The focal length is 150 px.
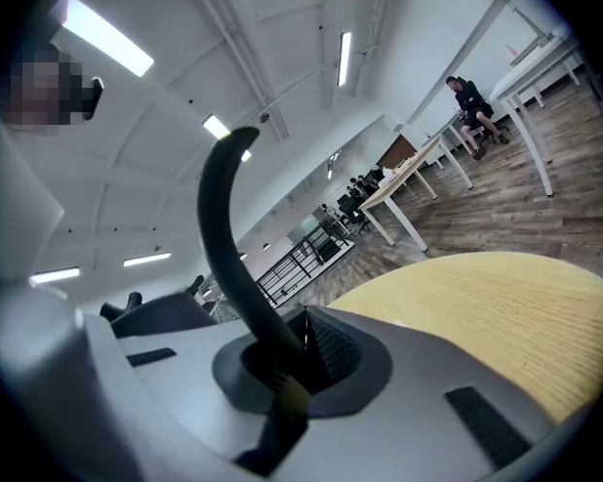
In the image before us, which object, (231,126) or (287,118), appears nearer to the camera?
(231,126)

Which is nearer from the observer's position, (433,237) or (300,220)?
(433,237)

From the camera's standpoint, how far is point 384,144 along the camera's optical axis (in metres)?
4.127

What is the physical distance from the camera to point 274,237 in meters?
5.294

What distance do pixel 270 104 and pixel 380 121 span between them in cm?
393.3

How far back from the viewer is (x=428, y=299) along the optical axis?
6.42 inches

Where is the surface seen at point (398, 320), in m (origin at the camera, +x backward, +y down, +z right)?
(-0.181, 0.120, 0.143)

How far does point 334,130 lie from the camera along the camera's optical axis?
3427 millimetres

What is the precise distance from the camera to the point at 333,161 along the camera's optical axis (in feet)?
15.472

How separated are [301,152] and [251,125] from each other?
1494mm

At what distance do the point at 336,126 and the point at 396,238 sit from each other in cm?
348.4

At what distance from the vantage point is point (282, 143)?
363.5 centimetres

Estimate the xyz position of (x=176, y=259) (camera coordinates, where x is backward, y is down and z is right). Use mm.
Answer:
(-4131, 645, -4247)

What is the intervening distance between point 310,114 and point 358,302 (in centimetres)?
473.0

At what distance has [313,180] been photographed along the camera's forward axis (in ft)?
15.983

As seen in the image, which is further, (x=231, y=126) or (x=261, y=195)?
(x=261, y=195)

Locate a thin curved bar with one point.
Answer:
[229,243]

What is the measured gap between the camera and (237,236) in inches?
160.34
